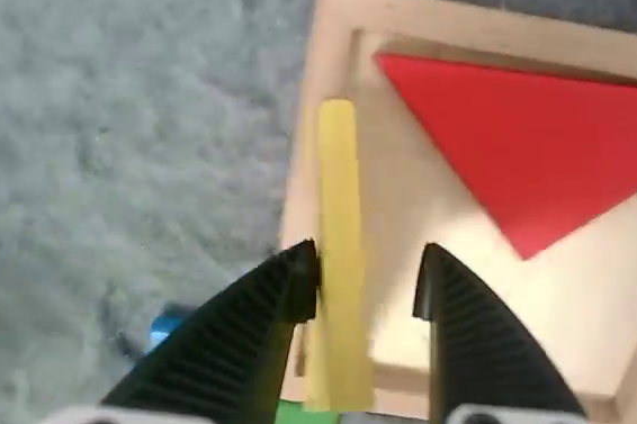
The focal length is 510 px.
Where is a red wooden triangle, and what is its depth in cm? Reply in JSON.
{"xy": [548, 150], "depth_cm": 12.4}
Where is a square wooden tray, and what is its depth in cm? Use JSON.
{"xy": [611, 300], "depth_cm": 14.8}
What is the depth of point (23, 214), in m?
0.155
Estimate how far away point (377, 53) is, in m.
0.123
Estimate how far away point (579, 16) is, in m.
0.123
